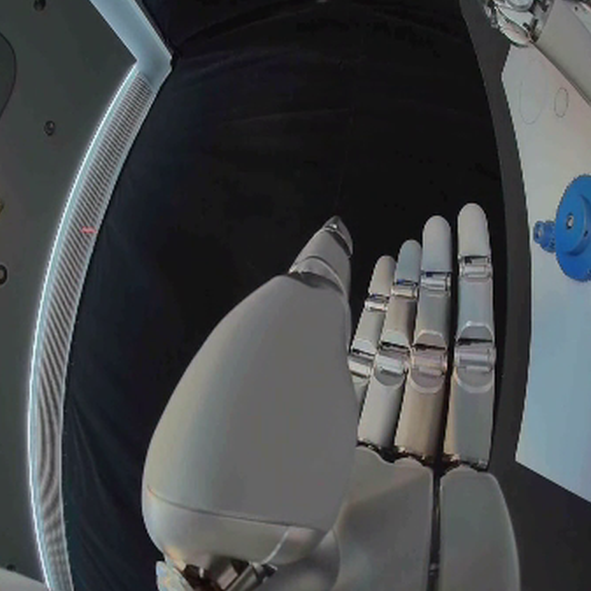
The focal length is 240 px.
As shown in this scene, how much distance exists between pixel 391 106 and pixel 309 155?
30.0cm

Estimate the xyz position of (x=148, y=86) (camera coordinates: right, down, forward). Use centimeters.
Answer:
(-93.4, -105.0, 112.7)

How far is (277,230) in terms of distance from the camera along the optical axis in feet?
2.154

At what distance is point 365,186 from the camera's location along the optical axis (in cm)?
60.1

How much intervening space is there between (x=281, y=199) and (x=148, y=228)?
58.5 centimetres

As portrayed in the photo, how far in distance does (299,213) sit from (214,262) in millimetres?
279

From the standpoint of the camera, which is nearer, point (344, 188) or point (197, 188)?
point (344, 188)

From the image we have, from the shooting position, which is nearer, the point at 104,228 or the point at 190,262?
the point at 190,262

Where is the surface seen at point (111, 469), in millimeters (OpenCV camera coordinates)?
(-732, 535, 678)

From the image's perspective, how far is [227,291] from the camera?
668 millimetres

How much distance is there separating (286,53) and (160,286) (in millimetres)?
924

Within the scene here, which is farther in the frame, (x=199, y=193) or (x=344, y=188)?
(x=199, y=193)

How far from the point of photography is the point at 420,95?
2.004 ft

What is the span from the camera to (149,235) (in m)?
0.843

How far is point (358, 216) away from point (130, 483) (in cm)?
103.7

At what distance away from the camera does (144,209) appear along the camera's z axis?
2.943 ft

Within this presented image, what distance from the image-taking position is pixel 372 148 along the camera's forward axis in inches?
24.41

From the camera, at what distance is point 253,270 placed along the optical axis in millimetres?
653

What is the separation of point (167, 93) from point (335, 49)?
0.989 meters

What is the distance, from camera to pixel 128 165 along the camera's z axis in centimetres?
105.4

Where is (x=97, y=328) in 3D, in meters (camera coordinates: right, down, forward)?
(-0.886, 0.111, 0.852)
